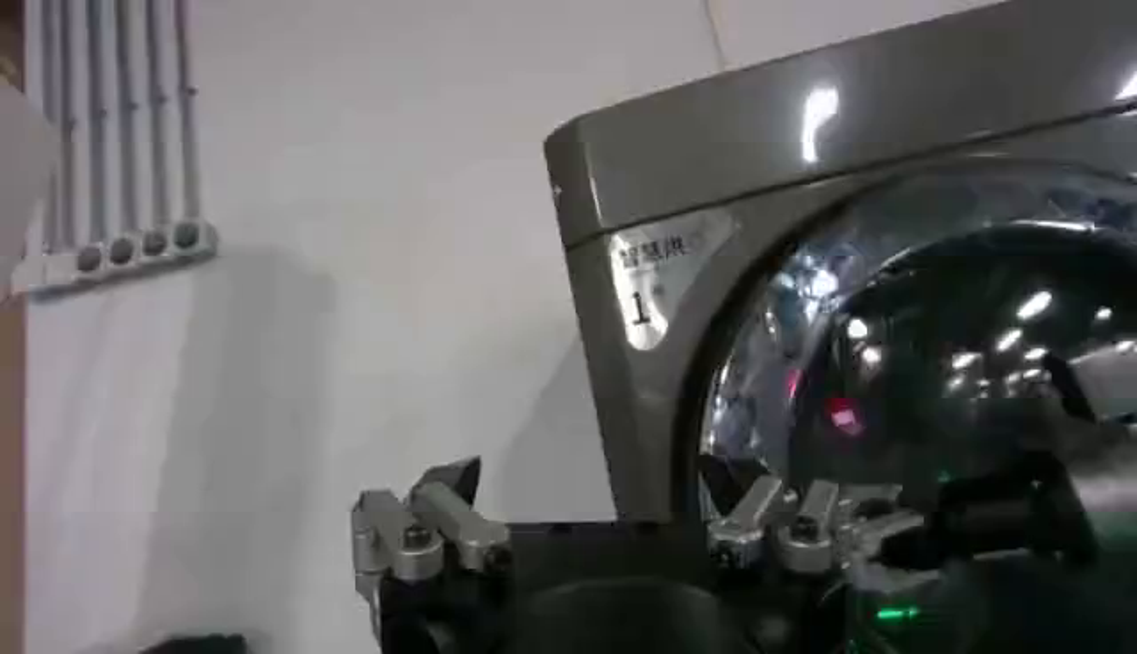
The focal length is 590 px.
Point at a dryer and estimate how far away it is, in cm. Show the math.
Location: (846, 214)
Opposite edges: (834, 47), (922, 486)
Span in pixels = sqrt((922 - 834)^2 + (486 - 47)^2) = 448 px
Real span: about 42.1 cm
Distance = focal length * real span / span in pixels = 590 * 42.1 / 448 = 55.4 cm
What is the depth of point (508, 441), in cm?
133.9
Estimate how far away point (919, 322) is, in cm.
51.0
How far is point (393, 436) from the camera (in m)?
1.383
